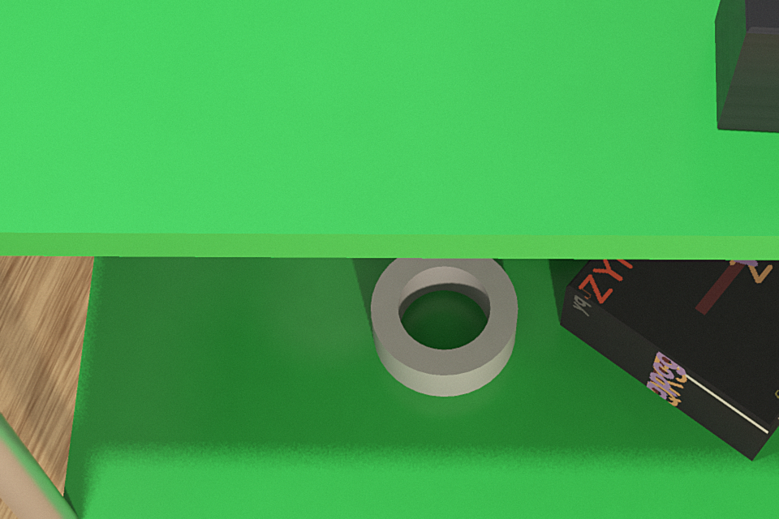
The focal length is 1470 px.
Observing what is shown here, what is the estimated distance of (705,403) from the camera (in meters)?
0.489

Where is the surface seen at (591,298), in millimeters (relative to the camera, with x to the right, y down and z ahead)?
(68, 13, 493)

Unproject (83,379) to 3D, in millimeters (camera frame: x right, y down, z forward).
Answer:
(-109, 43, 521)

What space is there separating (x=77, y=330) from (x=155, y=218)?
48.7cm

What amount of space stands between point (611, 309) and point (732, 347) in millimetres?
41

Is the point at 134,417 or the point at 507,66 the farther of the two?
the point at 134,417

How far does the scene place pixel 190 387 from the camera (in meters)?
0.518

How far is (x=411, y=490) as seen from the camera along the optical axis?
49.8 centimetres

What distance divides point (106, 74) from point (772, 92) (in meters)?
0.142

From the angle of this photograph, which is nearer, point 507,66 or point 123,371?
point 507,66

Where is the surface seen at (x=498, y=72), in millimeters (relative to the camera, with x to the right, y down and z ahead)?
(24, -41, 320)

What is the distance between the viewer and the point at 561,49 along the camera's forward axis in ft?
1.058

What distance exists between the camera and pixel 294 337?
52.6 centimetres

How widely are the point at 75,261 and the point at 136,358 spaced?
0.936ft

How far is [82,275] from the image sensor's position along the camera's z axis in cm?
79.2

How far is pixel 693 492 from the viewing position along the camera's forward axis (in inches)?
19.47

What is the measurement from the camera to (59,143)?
31.6cm

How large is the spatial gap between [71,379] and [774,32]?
54.9 centimetres

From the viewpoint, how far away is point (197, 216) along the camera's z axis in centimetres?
30.6

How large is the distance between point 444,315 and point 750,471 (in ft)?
0.389
